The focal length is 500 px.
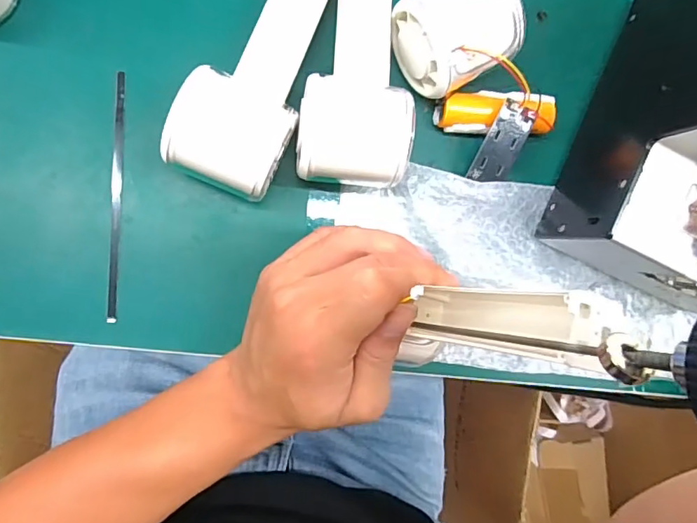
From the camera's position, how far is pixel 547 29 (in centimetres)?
33.3

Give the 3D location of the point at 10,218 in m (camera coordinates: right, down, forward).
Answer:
(-0.200, -0.026, 0.288)

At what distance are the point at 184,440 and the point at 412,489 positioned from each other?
10.88 inches

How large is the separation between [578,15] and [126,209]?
0.321 metres

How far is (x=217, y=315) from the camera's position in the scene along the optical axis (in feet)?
1.010

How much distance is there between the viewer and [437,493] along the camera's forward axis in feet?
1.676

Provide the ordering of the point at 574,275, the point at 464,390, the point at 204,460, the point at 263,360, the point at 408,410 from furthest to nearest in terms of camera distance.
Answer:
the point at 464,390 > the point at 408,410 > the point at 574,275 > the point at 204,460 > the point at 263,360

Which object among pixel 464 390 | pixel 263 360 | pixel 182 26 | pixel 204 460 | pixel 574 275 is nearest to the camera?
pixel 263 360

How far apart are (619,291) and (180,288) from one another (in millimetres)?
285

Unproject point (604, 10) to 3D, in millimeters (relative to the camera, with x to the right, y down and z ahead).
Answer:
(172, -169, 331)

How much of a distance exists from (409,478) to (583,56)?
0.374 m

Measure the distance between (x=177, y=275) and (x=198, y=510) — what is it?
165 millimetres

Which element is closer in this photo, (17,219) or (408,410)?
(17,219)

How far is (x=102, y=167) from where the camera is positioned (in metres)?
0.292

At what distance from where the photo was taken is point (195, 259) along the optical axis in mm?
304

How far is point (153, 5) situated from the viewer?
29.2 centimetres

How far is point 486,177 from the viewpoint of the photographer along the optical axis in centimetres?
31.2

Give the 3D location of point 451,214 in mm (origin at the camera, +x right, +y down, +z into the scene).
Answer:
(64, -30, 312)

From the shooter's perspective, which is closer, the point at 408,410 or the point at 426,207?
the point at 426,207

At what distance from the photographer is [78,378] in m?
0.437

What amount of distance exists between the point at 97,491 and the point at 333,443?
0.229 meters

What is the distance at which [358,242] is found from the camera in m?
0.248
